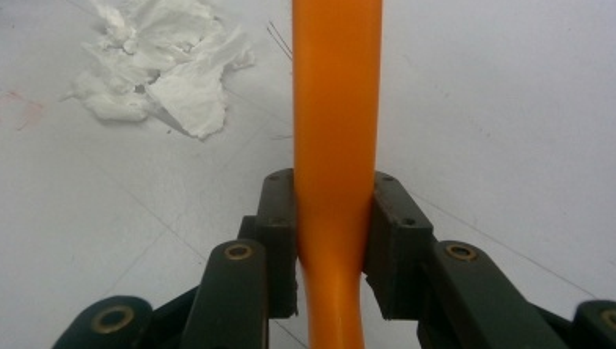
Judging by eye, point (354, 156) is 8.7 centimetres from the camera.
Judging by eye, point (49, 73) is 26.1 centimetres from the camera.
Judging by eye, point (491, 57) is 22.1 centimetres from the camera.
Judging by eye, point (555, 208) is 17.0 centimetres from the camera.
Judging by eye, point (233, 191) is 19.2 centimetres from the camera.
Judging by eye, point (442, 180) is 18.3 centimetres from the camera.
The depth of point (536, 41) is 22.3 centimetres.
The distance from point (491, 57) to point (49, 73) is 32.2 centimetres.
